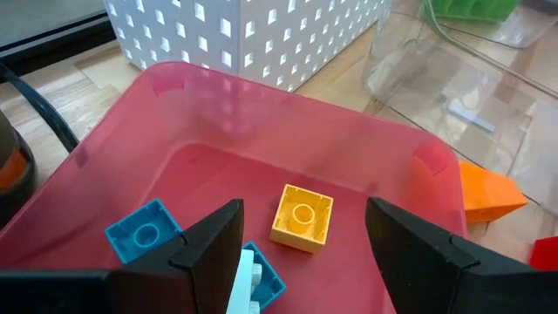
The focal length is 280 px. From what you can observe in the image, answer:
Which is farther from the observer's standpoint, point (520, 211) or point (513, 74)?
point (513, 74)

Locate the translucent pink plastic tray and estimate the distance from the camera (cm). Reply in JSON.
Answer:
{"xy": [383, 166], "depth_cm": 19.3}

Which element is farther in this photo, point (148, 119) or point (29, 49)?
point (29, 49)

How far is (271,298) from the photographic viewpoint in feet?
0.481

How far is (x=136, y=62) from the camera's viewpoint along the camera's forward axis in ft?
0.817

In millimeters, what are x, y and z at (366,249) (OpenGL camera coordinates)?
(57, -61, -189)

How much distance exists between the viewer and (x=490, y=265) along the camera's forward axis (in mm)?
57

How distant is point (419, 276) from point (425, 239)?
10mm

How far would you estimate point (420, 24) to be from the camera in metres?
0.202

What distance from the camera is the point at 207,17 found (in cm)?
15.8

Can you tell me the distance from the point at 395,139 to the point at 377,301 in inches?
3.91

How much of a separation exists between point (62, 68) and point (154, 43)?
0.346 feet

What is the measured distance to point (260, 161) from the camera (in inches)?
8.54

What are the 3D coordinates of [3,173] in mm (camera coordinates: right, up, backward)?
(-133, -6, -134)

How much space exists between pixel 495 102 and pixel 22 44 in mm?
454

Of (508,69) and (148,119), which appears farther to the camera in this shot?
(508,69)

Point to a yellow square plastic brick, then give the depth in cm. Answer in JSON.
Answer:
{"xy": [302, 216], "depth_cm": 17.4}

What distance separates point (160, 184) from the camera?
0.196 m

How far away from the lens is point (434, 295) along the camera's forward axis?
2.60 inches
